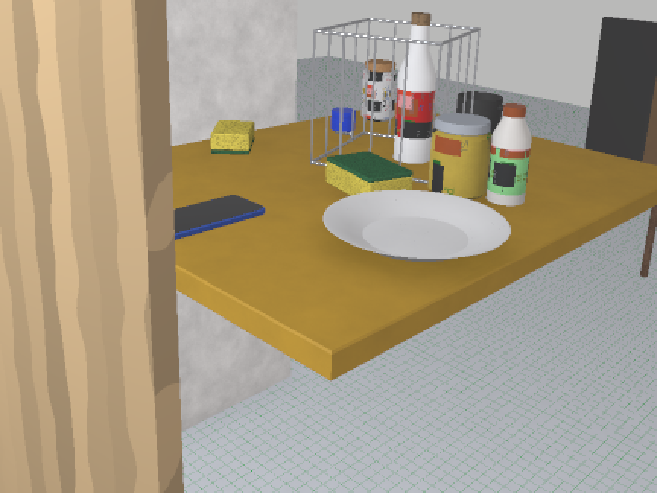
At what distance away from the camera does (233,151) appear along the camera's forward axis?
1.198 metres

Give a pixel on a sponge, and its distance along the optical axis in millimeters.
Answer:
(233, 137), 1189 millimeters

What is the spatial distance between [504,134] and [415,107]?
20.2 cm

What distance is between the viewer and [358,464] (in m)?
1.808

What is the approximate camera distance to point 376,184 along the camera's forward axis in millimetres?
990

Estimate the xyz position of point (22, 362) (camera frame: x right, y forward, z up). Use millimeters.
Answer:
(-269, 691, -101)

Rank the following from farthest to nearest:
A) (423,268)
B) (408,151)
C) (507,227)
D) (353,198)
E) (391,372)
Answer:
1. (391,372)
2. (408,151)
3. (353,198)
4. (507,227)
5. (423,268)

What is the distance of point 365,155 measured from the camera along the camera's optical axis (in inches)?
42.44

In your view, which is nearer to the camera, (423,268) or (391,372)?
(423,268)

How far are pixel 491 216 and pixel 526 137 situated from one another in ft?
0.463

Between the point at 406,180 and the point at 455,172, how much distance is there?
6.7cm

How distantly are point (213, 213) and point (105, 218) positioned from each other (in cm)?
42.5

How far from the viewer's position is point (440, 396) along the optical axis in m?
2.064

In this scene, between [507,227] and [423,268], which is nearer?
[423,268]

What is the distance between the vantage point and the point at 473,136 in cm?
99.3

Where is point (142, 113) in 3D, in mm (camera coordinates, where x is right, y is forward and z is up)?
(-109, 445, 79)

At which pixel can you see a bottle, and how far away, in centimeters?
[415, 96], 114.0 centimeters

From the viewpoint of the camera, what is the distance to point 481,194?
1030 millimetres

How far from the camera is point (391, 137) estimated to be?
1316 mm
